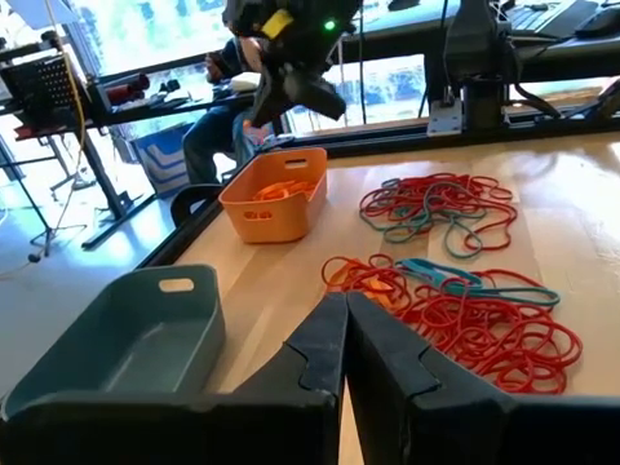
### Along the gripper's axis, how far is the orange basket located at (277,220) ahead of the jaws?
13.4 in

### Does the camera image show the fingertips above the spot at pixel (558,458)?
Yes

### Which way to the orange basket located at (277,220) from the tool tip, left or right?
Left

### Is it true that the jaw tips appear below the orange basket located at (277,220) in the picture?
Yes

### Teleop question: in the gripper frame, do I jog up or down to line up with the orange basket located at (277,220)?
Down

